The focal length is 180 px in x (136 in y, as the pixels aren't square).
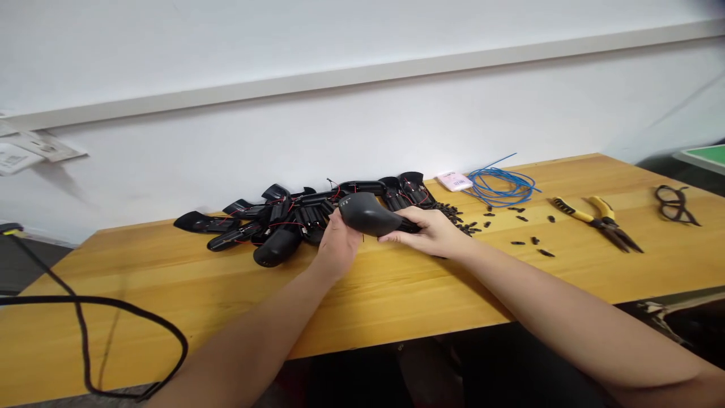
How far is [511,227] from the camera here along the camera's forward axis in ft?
1.189

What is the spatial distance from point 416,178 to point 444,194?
0.088 metres

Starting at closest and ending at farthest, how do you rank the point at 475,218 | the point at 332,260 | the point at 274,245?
the point at 332,260 → the point at 274,245 → the point at 475,218

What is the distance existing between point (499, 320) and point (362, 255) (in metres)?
0.228

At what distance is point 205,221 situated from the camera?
0.468 meters

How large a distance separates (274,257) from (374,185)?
0.282 metres

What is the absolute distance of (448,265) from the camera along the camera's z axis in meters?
0.316

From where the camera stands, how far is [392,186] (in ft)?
1.462

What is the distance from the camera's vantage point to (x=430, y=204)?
1.313 feet

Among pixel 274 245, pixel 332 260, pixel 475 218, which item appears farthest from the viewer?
pixel 475 218

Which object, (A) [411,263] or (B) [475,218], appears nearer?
(A) [411,263]

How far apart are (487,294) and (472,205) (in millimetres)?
234

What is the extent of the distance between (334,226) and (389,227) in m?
0.072

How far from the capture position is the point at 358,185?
1.446 feet

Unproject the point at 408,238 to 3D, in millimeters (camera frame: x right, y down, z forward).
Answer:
(64, 61, 247)

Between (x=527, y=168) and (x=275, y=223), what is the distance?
66.3cm

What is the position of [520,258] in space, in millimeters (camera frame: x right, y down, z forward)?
(275, 123, 313)

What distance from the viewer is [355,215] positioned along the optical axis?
0.748 ft

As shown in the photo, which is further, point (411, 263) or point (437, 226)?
point (411, 263)

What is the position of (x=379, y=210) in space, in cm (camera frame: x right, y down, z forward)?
(2.2, 0.9, 22.8)

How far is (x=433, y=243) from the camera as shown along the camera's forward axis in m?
0.242

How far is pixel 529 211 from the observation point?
0.389m
